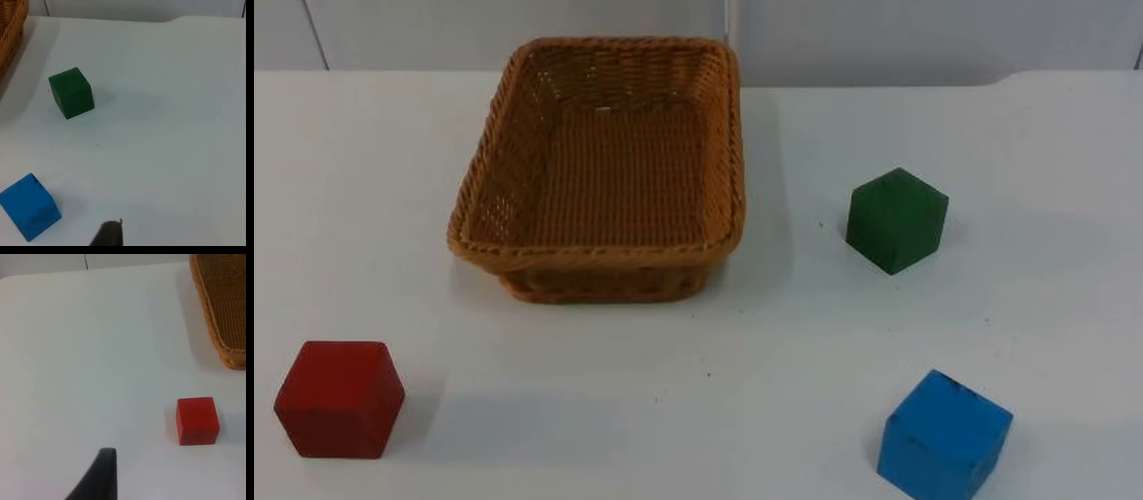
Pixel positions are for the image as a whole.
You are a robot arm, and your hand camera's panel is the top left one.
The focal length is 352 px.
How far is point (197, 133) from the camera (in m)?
0.523
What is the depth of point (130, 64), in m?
0.624
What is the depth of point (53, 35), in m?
0.680
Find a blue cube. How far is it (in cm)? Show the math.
Location: (28, 206)
Edges: (14, 184), (46, 228)
Span in the image = √((46 - 14)² + (228 - 184)²) = 54 px
True span ≈ 6.7 cm
Depth = focal length × true span / span in the image = 352 × 6.7 / 54 = 43.7 cm
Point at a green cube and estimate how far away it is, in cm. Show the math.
Location: (71, 92)
Edges: (64, 71), (80, 113)
Span in the image = √((80 - 64)² + (113 - 71)²) = 45 px
True span ≈ 6.8 cm
Depth = focal length × true span / span in the image = 352 × 6.8 / 45 = 53.2 cm
